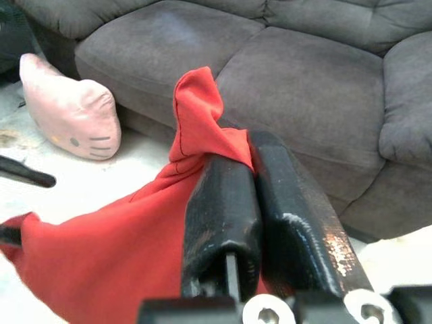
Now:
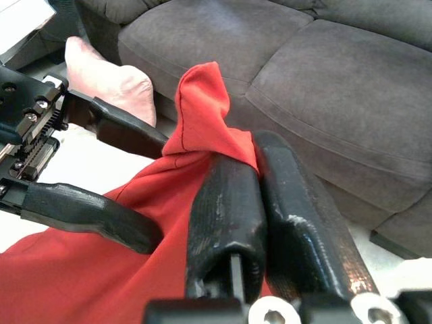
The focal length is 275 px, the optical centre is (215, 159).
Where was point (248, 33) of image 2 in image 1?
[202, 42]
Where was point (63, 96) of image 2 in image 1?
moved
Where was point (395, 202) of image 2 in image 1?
[350, 190]
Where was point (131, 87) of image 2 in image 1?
[92, 101]
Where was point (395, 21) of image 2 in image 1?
[336, 26]
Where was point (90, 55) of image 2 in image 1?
[47, 72]
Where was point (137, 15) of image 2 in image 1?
[92, 29]
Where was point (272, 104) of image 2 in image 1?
[230, 108]
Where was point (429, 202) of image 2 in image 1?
[378, 187]
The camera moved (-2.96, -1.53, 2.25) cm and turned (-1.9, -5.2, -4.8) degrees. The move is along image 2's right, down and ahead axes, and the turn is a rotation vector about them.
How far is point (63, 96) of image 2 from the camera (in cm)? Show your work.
Same point in image 1: it moved, so can't triangulate
Estimated depth ~ 16.5 cm
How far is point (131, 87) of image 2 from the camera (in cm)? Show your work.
Same point in image 1: (92, 101)
Lens distortion: small
With the camera's turn undone = (92, 101) rotated by (1.9, 5.2, 4.8) degrees = (125, 85)
Shift in x = 125 - 131 = -6 px, too small to triangulate
Estimated depth ~ 92.8 cm
